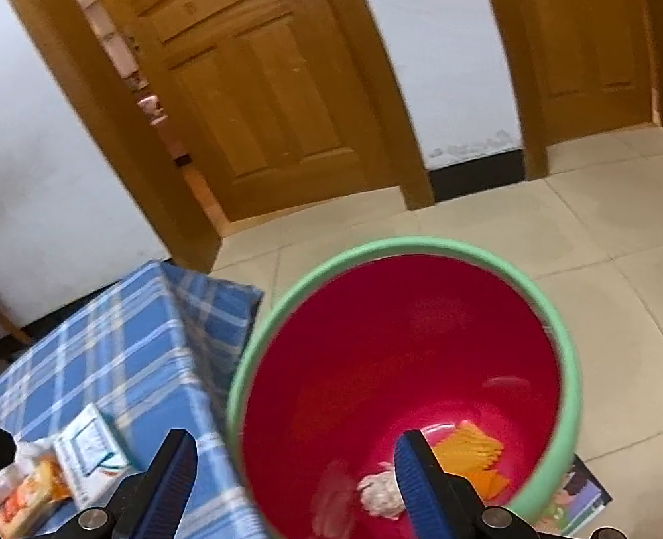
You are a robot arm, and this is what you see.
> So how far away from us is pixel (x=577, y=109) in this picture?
136.5cm
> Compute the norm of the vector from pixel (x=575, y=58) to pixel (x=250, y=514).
176.8cm
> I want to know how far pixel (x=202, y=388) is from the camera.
27.4cm
